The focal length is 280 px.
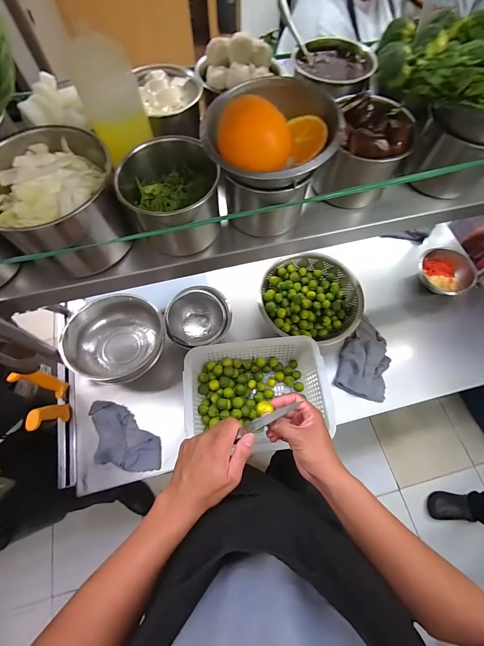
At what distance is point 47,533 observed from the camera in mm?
1303

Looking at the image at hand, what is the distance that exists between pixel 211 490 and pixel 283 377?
36.4cm

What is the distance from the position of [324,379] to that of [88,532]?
149.6 centimetres

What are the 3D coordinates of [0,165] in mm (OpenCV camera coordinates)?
(-286, -186, 337)

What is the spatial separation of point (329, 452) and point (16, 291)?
506 mm

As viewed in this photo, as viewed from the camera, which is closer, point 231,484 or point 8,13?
point 231,484

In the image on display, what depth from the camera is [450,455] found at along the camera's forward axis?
1.500 m

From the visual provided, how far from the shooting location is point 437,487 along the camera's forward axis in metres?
1.369

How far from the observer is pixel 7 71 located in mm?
331

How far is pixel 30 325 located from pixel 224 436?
76.03 inches

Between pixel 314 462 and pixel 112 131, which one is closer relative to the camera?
pixel 112 131

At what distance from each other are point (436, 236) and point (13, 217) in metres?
1.111

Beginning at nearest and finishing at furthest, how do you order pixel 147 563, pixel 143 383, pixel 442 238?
pixel 147 563 → pixel 143 383 → pixel 442 238

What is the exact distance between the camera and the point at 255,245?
0.437 meters

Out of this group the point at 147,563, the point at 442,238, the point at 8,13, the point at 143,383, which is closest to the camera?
the point at 147,563

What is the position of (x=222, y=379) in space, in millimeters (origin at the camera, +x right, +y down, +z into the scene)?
(-47, 136, 680)

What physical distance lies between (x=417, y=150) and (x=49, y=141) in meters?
0.496

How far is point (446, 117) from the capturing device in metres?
0.353

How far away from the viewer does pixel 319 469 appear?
403 millimetres

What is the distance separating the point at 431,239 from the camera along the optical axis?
957 millimetres

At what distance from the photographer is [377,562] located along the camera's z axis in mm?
370

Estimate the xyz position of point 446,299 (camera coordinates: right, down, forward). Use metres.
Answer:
(0.595, -0.069, 0.829)

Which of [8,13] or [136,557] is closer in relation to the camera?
[136,557]
